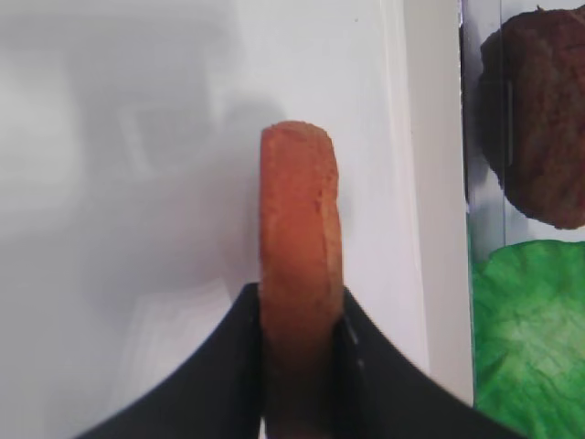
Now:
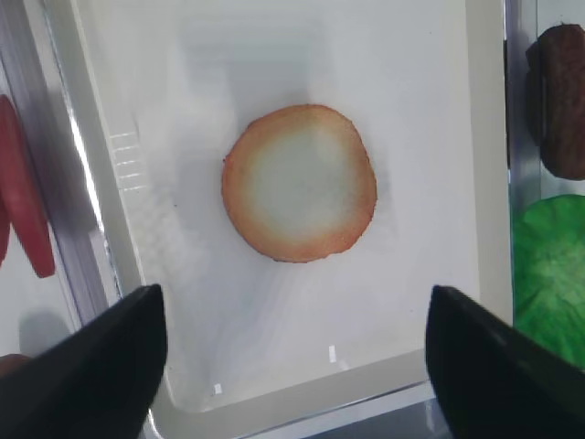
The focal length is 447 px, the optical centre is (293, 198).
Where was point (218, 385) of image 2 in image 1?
out of view
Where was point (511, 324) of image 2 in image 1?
[471, 398]
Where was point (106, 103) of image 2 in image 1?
out of view
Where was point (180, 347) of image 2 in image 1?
out of view
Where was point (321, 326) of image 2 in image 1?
out of view
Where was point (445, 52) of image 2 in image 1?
[380, 47]
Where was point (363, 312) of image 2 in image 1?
hidden
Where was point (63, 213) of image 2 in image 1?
out of view
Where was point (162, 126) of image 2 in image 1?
out of view
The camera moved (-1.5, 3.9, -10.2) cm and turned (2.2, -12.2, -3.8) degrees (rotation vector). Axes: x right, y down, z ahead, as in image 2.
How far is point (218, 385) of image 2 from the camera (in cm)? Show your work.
In image 1: out of view, so can't triangulate
Estimated depth ≈ 29.6 cm
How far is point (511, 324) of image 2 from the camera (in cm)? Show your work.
In image 1: (471, 398)
Lens distortion: small
Without the rotation = (471, 398) rotated by (-2.2, 12.2, 3.8) degrees = (582, 461)
Disparity in y = 461 - 324 = 137 px
Pixels from centre = 461 - 198 = 263 px
Depth = (focal length × move down - pixels from centre × move ahead) / disparity = (447 × 3.9 - 263 × (-10.2)) / 137 = (1743.3 - (-2682.6)) / 137 = 4425.9 / 137 = 32.3 cm
